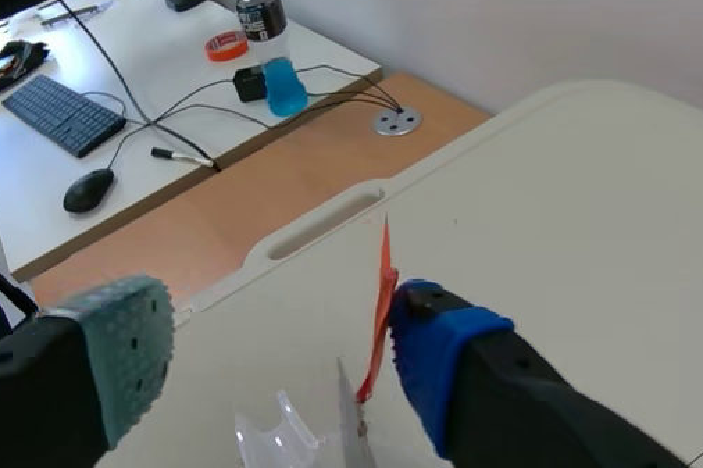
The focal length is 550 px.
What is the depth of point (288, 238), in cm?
42.4
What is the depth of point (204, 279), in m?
0.737
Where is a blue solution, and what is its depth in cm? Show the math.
Pixel: (288, 96)
Edges: (269, 61), (295, 113)
Span in pixels = √((295 - 269)² + (113 - 61)²) = 58 px
Real span ≈ 9.5 cm
Distance from the camera = focal length × real span / span in pixels = 550 × 9.5 / 58 = 90.1 cm
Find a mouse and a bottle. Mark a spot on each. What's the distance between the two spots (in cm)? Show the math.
Mouse: pixel (84, 196), depth ≈ 88.4 cm
Bottle: pixel (260, 9), depth ≈ 80.8 cm
Gap in the image plane ≈ 40.1 cm
Depth gap = 88.4 - 80.8 = 7.6 cm
Distance = √(gap in the image plane² + depth gap²) = √(40.1² + 7.6²) = 40.8 cm
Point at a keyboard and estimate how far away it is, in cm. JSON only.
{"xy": [71, 120], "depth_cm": 109.1}
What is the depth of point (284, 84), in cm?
93.1
